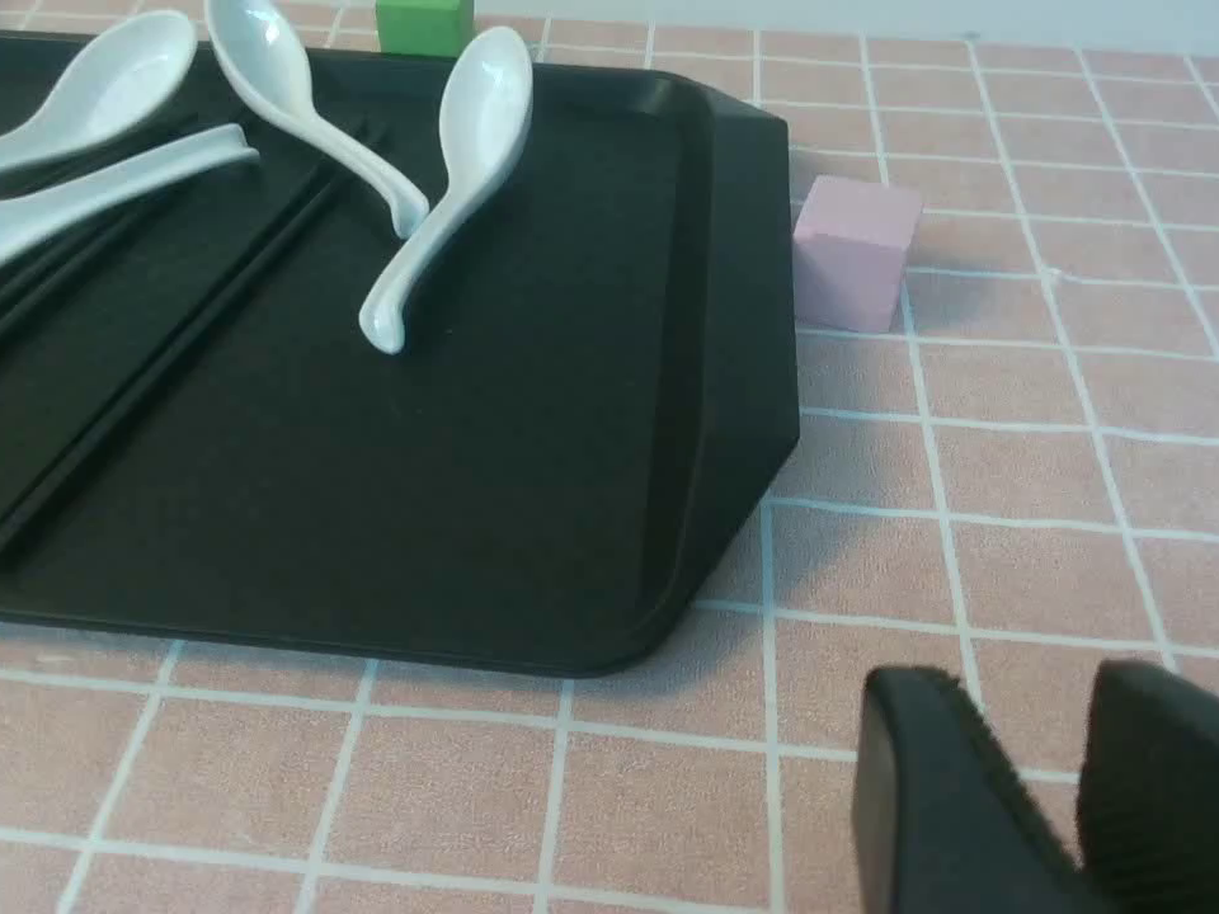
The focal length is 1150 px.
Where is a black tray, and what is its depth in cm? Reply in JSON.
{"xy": [481, 508], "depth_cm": 32.6}
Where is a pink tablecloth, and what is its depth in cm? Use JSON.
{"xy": [992, 508], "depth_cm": 32.5}
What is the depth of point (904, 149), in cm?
47.4
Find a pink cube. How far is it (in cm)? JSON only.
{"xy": [853, 254], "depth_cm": 36.8}
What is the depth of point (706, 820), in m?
0.257
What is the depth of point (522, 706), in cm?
28.3
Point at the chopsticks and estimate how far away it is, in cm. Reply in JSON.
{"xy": [151, 368], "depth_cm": 36.8}
